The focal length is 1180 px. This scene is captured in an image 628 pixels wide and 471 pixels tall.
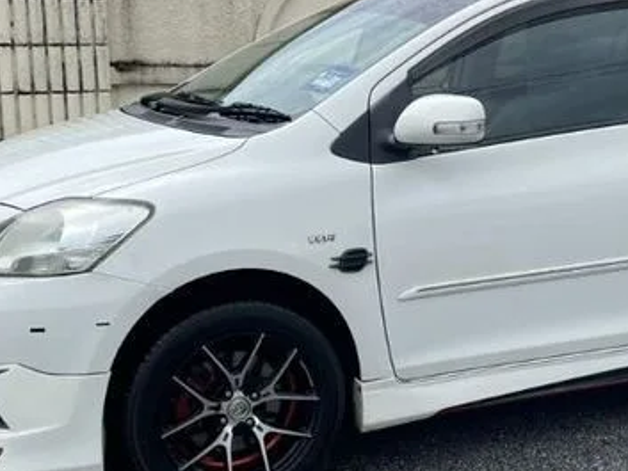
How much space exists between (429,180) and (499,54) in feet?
1.88

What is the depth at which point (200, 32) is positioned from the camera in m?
7.20

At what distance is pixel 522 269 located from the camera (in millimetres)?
4029

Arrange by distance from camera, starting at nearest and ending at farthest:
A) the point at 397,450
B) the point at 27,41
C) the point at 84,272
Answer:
1. the point at 84,272
2. the point at 397,450
3. the point at 27,41

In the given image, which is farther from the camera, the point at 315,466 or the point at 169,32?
the point at 169,32

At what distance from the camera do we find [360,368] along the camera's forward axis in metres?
3.95

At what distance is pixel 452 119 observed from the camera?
3.76m

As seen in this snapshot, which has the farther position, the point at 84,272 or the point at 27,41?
the point at 27,41

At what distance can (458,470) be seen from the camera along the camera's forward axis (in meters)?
4.20

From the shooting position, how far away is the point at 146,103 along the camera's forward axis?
4810 millimetres

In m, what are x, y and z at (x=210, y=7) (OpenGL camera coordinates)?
(-0.61, 1.37, -7.23)

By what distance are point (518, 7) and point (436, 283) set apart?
1056 mm

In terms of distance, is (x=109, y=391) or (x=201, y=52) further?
(x=201, y=52)

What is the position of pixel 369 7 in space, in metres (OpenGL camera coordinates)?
(0.22, 0.91, -4.74)

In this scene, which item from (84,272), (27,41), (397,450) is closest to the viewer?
(84,272)

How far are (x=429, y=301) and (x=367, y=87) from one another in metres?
0.75

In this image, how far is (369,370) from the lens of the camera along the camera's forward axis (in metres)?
3.95

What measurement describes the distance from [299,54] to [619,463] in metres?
1.97

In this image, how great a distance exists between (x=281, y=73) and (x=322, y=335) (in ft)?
3.73

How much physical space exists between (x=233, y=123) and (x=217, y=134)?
0.39 ft

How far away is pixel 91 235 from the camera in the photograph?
3620mm

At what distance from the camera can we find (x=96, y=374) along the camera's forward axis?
3.63 m

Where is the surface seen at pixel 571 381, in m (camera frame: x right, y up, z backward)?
(0.93, -0.53, -4.18)
